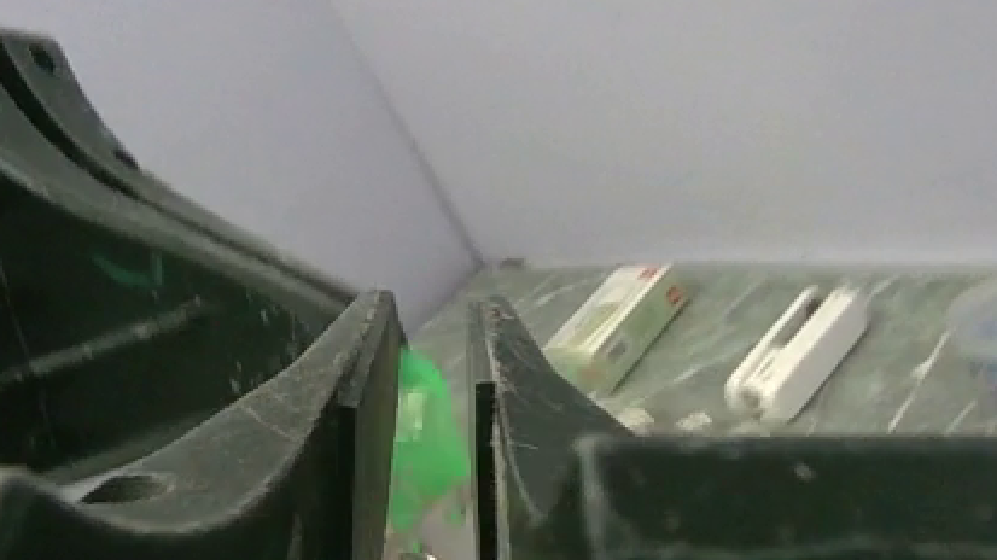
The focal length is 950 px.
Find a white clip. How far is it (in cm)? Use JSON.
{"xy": [797, 356], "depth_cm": 56.7}
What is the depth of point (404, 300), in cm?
96.3
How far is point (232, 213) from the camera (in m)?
0.853
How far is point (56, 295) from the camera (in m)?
0.194
